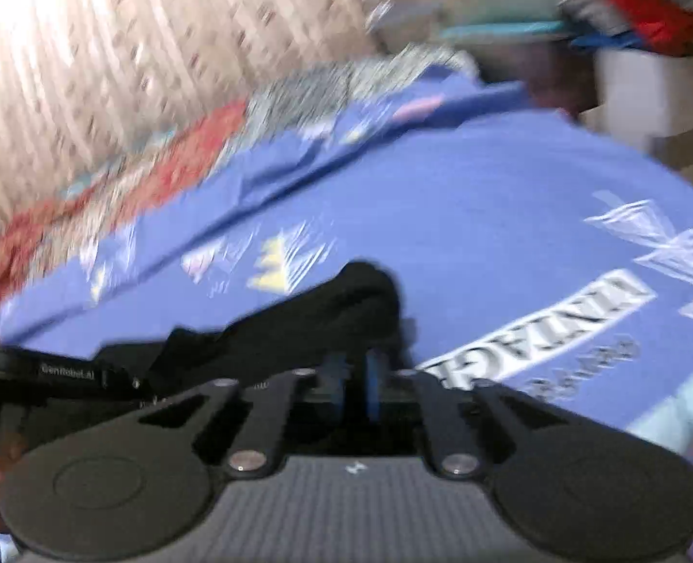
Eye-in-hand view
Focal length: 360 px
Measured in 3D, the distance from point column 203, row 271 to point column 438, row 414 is four hundred thirty-six millimetres.
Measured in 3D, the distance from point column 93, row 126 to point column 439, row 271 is one thousand five hundred twenty-one millimetres.
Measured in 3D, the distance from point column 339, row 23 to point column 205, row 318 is one thousand three hundred thirteen millimetres.
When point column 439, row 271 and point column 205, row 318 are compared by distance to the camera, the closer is point column 439, row 271.
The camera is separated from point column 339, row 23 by one thousand one hundred fifty-three millimetres.
